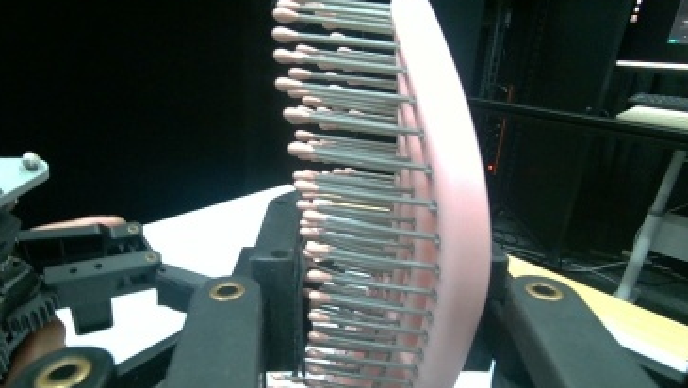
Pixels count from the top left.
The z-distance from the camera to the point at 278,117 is 1.5 metres.
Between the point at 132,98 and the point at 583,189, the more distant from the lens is the point at 583,189.
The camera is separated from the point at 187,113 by 1.2 metres.
